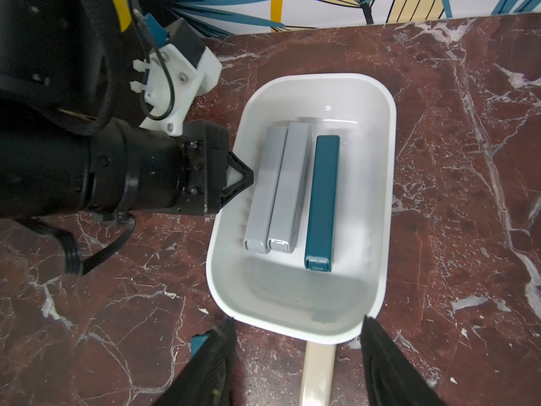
Query: To line up with the teal bar at (x=323, y=200), should the gripper head left or head right?
Result: Right.
Query: Right or left — which way should the gripper go to back away from the beige bar at (x=317, y=373)?
Result: Left.
Query: Would you say the claw sits to the left of the white storage box at (x=387, y=175)? (yes/no)
Result: Yes.
Query: The direction from the white storage box at (x=387, y=175) to the beige bar at (x=317, y=373) in the image: down or up?
Result: Down.
Query: Quick check: if the gripper pushes 30 cm straight ahead, do the fingertips go beyond the white storage box at (x=387, y=175)? (yes/no)
Result: Yes.
